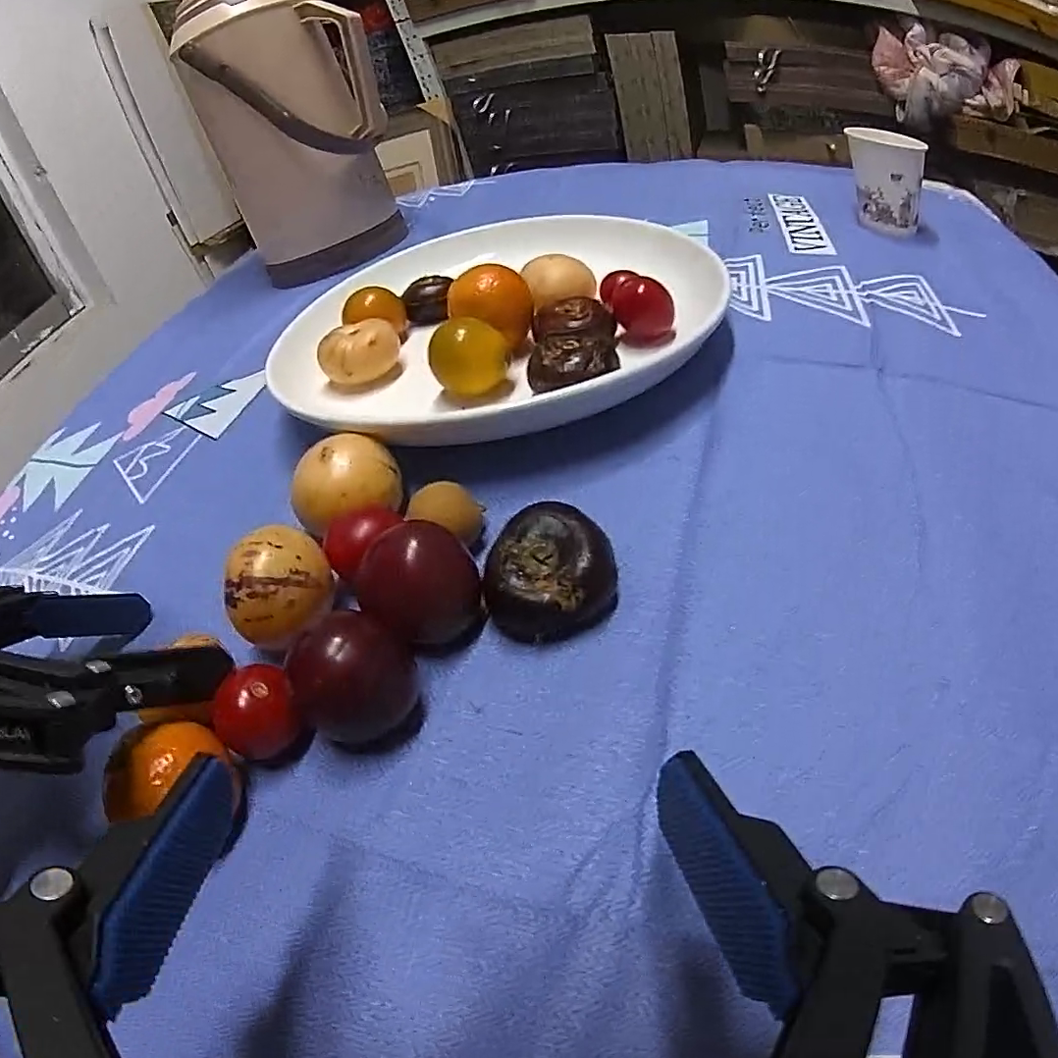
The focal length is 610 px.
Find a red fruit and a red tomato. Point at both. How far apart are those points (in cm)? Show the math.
Red fruit: pixel (416, 581), depth ≈ 18.1 cm
Red tomato: pixel (258, 723), depth ≈ 17.5 cm
Gap across the image ≈ 6.4 cm
Depth gap = 18.1 − 17.5 = 0.6 cm
Total distance = √(gap across the image² + depth gap²) = √(6.4² + 0.6²) = 6.4 cm
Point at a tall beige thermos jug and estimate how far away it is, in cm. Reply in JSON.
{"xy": [291, 125], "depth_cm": 39.4}
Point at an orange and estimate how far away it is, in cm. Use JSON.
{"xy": [493, 293], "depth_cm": 26.6}
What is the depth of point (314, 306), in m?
0.35
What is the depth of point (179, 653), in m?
0.18
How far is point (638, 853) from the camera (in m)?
0.14
